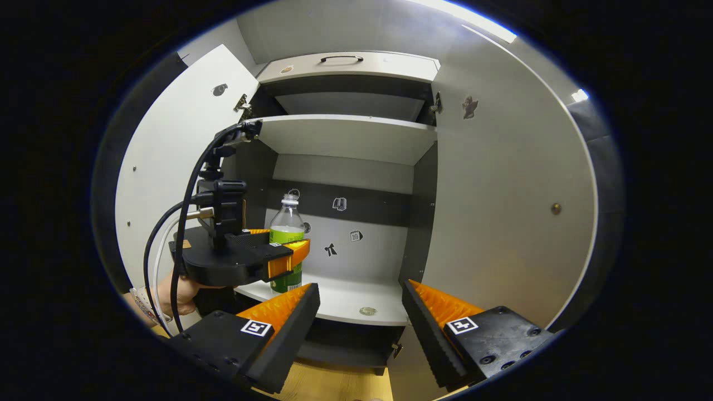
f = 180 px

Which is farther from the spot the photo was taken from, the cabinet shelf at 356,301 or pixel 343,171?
pixel 343,171

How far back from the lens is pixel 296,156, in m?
0.559

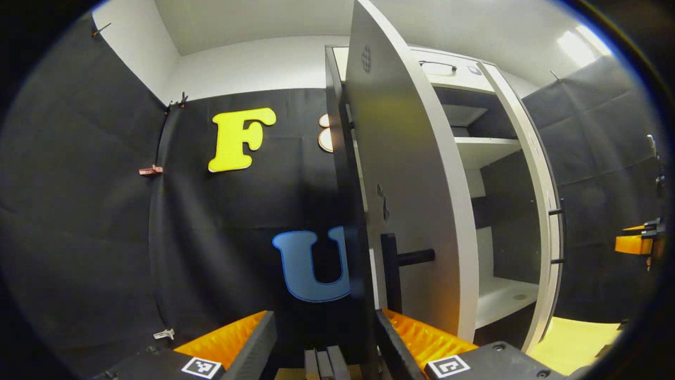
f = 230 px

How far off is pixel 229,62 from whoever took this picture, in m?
1.070

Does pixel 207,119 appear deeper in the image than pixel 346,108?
yes

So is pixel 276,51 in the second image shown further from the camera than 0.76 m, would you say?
yes

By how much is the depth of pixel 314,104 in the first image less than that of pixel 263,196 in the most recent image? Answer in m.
0.289

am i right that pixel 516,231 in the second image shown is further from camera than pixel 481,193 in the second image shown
no

